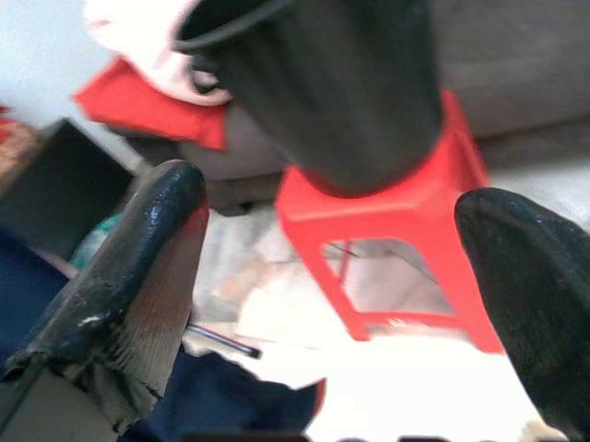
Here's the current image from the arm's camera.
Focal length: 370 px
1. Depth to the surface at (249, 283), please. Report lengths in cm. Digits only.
112.8
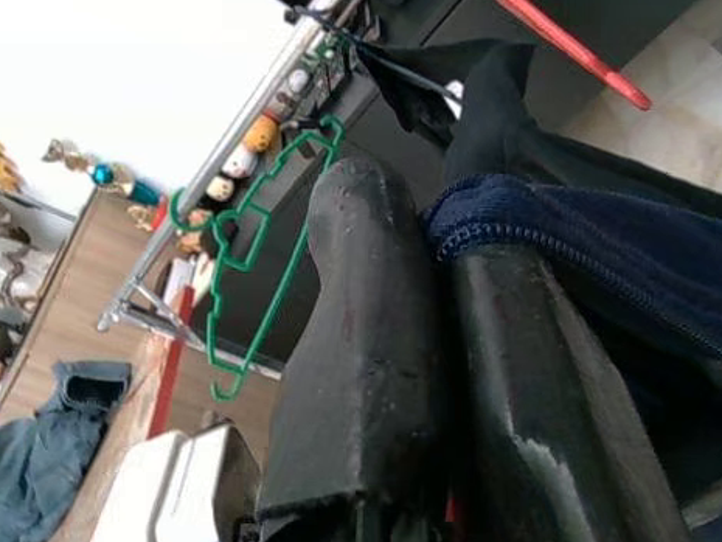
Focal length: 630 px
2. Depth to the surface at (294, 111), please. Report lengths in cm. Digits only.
138.9
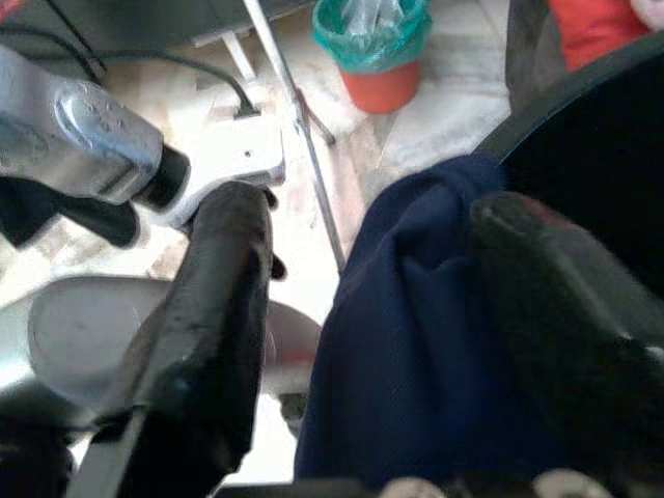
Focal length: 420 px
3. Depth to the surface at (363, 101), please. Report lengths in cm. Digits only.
103.6
